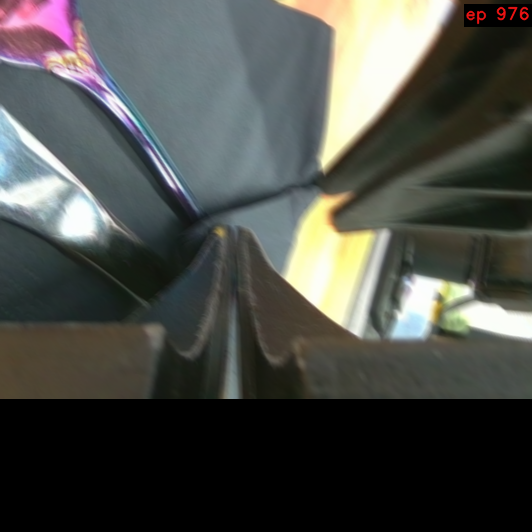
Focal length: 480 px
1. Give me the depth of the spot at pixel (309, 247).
255mm.
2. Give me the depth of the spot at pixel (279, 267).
213mm.
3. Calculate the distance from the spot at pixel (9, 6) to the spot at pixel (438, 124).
154mm.
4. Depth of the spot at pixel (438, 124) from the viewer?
186mm.
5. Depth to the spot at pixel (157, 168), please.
122mm.
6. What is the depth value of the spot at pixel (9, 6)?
78mm.
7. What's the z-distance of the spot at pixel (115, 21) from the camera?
104mm.
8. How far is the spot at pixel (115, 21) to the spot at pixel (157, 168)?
37mm.
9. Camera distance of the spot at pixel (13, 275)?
90mm.
